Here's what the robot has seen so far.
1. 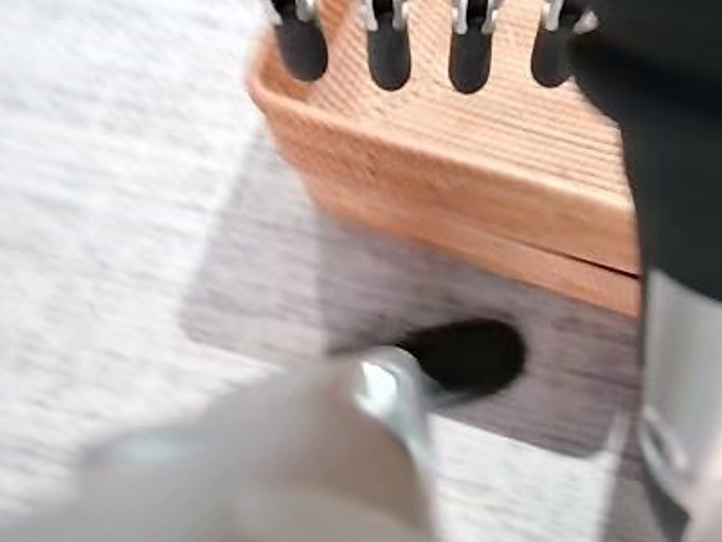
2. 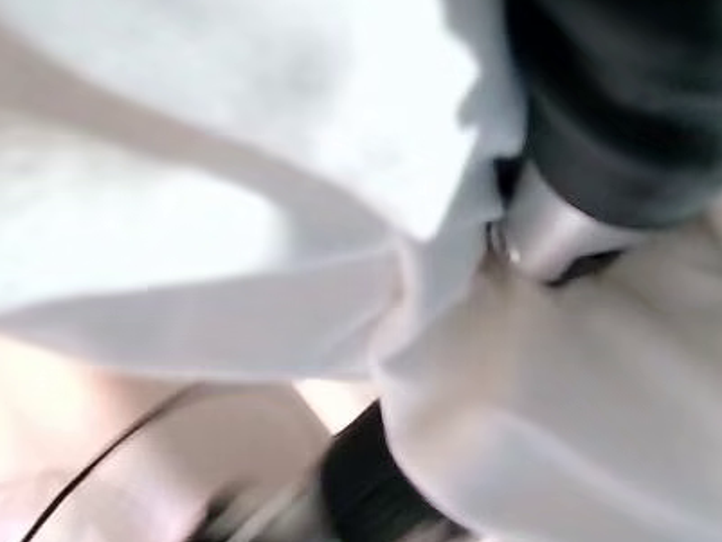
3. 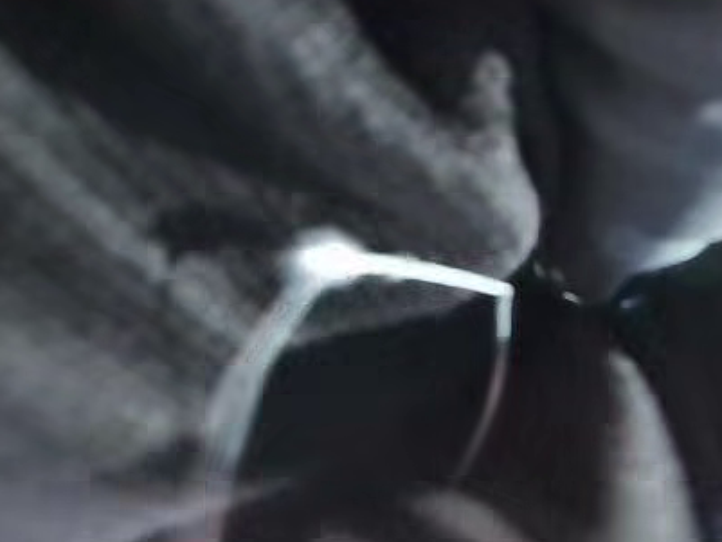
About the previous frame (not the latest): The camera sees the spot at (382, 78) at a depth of 7.2 centimetres.
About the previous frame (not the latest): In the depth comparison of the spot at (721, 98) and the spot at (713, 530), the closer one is the spot at (721, 98).
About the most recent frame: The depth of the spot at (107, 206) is 7.9 centimetres.
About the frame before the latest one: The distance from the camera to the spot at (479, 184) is 8.8 centimetres.
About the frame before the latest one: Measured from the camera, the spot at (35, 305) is 9.8 centimetres away.
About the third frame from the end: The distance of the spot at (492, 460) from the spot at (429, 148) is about 33.4 centimetres.
